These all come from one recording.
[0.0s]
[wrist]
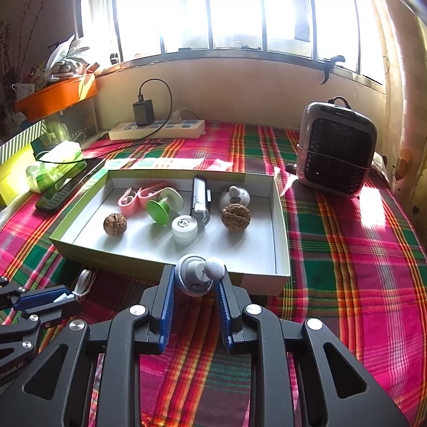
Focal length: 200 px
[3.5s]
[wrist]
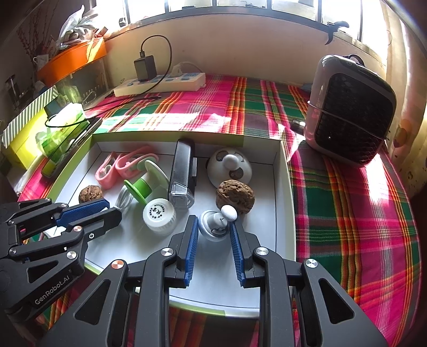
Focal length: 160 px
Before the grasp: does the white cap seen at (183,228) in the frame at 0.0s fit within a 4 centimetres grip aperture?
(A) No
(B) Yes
(B)
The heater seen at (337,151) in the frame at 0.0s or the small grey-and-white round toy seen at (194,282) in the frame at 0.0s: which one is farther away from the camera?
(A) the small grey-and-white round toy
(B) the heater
(B)
